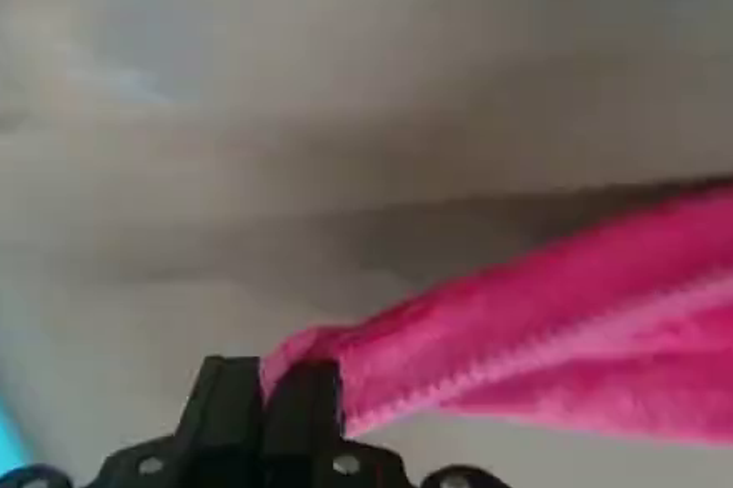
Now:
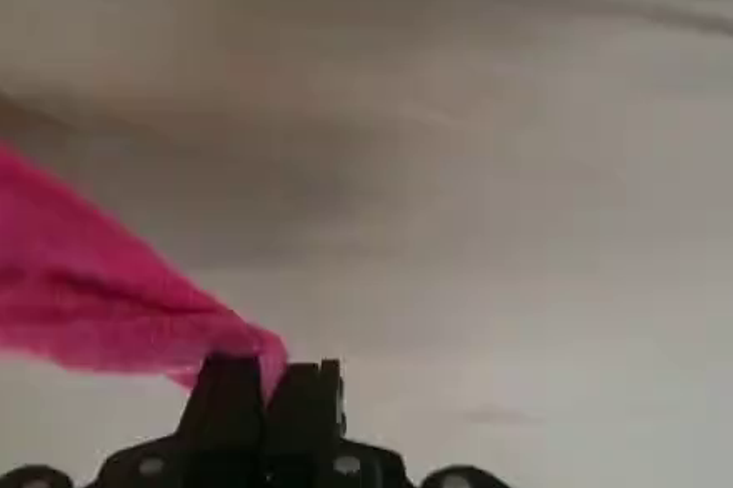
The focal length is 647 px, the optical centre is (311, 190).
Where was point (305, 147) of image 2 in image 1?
out of view
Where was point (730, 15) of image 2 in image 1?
out of view
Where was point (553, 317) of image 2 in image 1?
out of view
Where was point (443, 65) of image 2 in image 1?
out of view
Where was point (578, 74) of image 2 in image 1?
out of view
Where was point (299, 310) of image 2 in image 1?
out of view
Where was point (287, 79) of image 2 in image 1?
out of view
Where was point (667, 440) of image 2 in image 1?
out of view
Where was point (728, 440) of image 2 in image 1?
out of view
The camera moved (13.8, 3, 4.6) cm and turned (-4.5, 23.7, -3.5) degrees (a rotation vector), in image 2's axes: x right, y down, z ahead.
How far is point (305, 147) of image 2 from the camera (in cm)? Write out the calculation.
In image 1: out of view, so can't triangulate
Depth by eye ≈ 22.5 cm
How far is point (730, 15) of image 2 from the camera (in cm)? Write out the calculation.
In image 1: out of view, so can't triangulate
Depth by eye ≈ 21.7 cm
